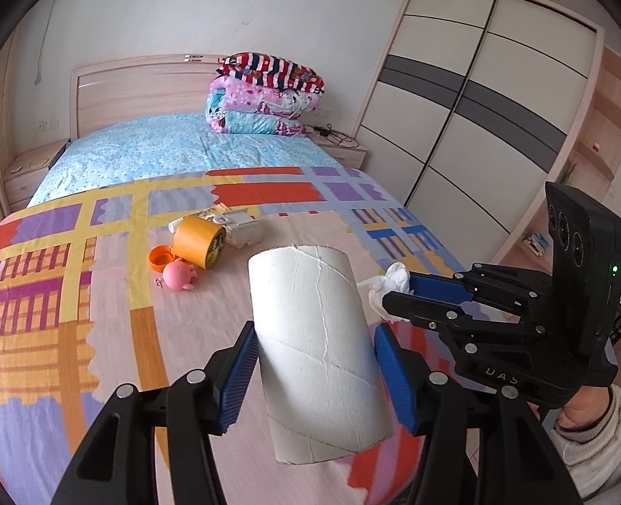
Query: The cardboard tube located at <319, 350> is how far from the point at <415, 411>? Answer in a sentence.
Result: The direct distance between the point at <415, 411> and the cardboard tube located at <319, 350> works out to 4.5 centimeters.
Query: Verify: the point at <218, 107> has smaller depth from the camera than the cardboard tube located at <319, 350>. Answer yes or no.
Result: No.
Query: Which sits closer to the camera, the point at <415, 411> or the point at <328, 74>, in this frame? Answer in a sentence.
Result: The point at <415, 411> and the point at <328, 74> differ in depth, and the closer of them is the point at <415, 411>.
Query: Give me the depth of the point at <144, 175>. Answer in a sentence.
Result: The range from the camera to the point at <144, 175> is 79.2 centimeters.
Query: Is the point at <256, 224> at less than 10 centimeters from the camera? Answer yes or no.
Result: No.
